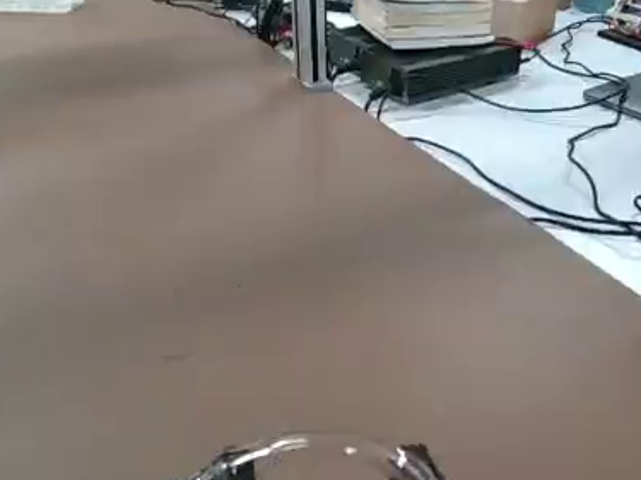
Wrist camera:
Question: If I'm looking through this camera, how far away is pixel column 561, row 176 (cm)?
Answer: 76 centimeters

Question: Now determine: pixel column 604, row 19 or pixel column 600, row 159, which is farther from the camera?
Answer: pixel column 604, row 19

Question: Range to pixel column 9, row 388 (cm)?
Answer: 49 centimeters

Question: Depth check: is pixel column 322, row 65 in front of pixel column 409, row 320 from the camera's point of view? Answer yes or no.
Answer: no

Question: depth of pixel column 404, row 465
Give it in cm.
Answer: 13 centimeters

